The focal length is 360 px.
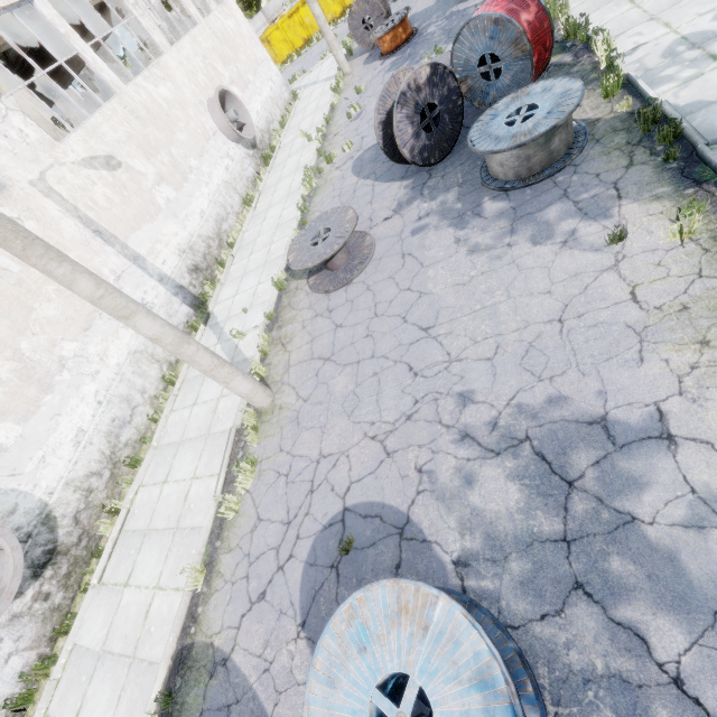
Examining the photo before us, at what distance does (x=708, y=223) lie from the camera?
15.7 ft

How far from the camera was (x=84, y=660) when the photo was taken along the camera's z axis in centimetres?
659

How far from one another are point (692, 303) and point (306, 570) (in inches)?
244

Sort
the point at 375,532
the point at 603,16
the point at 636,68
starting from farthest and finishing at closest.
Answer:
1. the point at 603,16
2. the point at 636,68
3. the point at 375,532

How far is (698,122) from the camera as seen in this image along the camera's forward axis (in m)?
5.75

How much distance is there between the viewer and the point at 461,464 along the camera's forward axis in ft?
15.9

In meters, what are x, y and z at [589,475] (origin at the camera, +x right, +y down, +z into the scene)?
(2.60, 1.31, 4.02)

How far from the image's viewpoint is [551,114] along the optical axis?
21.1ft

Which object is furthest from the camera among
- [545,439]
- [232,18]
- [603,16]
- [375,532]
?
[232,18]

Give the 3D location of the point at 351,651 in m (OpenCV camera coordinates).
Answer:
(-0.07, 2.90, 3.55)

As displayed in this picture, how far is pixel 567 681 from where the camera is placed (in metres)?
3.28

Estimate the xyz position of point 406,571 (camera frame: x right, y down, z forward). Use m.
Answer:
(0.60, 2.68, 4.50)

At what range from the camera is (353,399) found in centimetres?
652

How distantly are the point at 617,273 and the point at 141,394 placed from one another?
11090 mm

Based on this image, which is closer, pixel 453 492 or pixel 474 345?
pixel 453 492

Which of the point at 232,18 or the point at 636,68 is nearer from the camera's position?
the point at 636,68

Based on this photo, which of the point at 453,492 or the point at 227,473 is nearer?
the point at 453,492

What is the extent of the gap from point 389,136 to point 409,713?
10.6 m

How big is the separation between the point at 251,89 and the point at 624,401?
22486 millimetres

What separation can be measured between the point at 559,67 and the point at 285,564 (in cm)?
1230

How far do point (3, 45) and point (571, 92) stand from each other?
17.4m

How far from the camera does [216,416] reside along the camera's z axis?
28.0 feet

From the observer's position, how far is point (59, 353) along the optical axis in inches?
336
